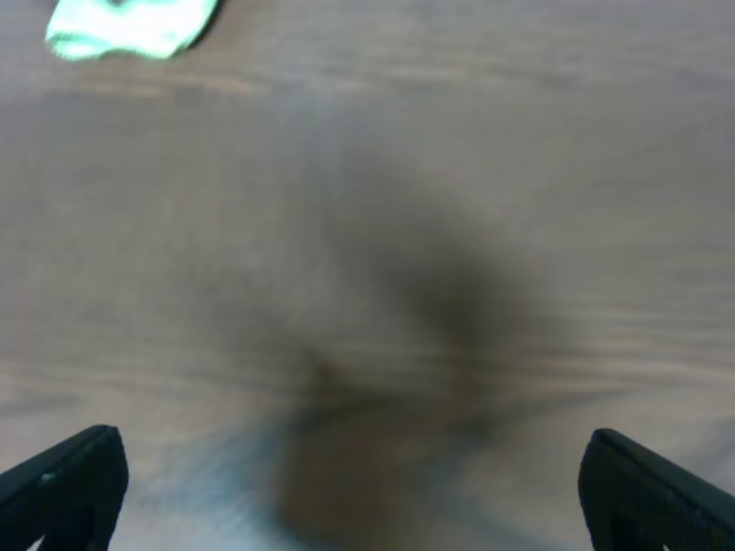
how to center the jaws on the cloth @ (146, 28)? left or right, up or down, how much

Shift it 0.122 m to the left and 0.076 m up.

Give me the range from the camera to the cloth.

Roughly 0.297 m from the viewpoint.

